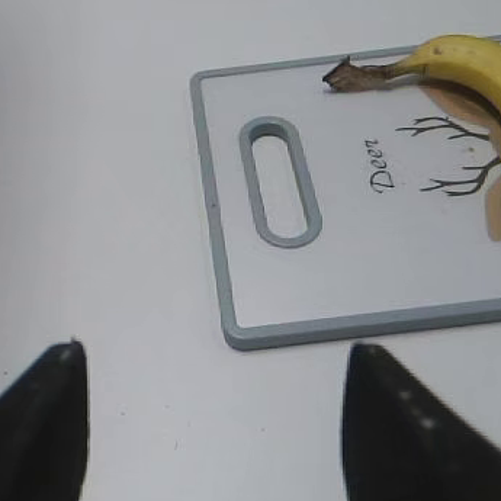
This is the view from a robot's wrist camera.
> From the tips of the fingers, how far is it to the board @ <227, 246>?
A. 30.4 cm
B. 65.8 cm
A.
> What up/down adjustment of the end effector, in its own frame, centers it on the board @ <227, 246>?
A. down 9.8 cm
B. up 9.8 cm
A.
